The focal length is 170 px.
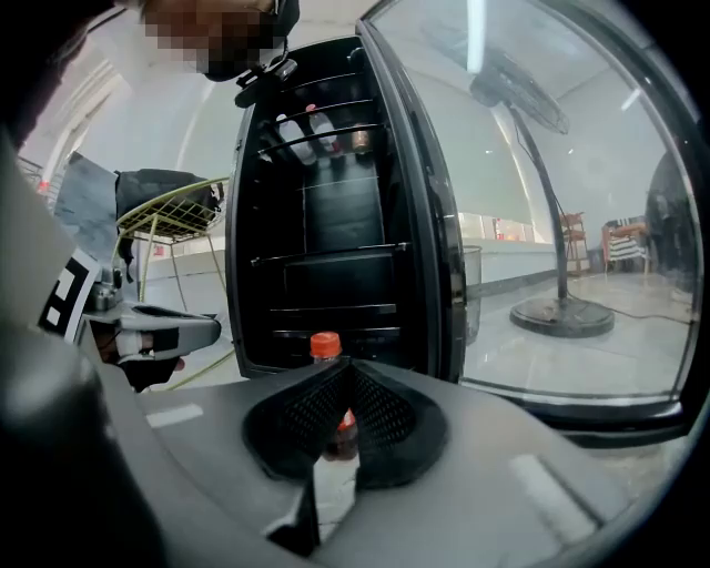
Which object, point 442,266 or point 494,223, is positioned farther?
point 494,223

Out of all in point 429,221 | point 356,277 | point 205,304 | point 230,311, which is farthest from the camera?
point 205,304

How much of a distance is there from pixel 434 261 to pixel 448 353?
0.11m

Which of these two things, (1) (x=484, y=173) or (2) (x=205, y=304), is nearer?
(2) (x=205, y=304)

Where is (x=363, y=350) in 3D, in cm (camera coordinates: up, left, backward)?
(-14.2, -2.2, -32.3)

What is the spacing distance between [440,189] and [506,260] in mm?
1335

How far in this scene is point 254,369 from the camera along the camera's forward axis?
0.28 metres

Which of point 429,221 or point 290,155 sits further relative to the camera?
point 290,155

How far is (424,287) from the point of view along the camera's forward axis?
0.18 meters

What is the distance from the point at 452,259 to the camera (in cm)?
16.9

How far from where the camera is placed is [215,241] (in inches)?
30.11

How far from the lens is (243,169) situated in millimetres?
283

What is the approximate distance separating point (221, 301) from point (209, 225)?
0.35 metres

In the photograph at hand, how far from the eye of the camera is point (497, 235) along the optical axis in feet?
3.79

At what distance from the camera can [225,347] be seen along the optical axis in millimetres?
484

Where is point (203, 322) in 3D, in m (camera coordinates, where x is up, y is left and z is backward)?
(-0.045, 0.156, -0.140)

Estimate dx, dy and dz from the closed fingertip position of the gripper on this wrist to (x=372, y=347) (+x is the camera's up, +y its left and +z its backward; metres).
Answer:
(-0.085, -0.047, -0.217)

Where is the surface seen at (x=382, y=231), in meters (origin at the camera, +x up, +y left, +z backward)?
(0.158, -0.097, -0.531)

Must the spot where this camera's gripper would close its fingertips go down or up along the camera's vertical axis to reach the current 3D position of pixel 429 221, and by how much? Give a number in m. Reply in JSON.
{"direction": "up", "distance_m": 0.118}

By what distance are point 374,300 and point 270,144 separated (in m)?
0.52

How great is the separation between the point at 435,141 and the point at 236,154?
1.298 ft

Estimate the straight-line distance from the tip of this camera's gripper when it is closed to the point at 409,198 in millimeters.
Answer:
188

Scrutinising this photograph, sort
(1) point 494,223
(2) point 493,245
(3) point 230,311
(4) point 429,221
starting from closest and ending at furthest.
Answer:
1. (4) point 429,221
2. (3) point 230,311
3. (2) point 493,245
4. (1) point 494,223

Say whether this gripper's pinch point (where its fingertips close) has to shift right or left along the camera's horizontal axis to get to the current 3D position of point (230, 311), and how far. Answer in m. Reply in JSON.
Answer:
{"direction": "left", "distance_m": 0.230}

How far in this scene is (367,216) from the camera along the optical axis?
54.0cm

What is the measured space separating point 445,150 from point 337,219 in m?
1.26

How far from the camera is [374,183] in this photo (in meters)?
0.53
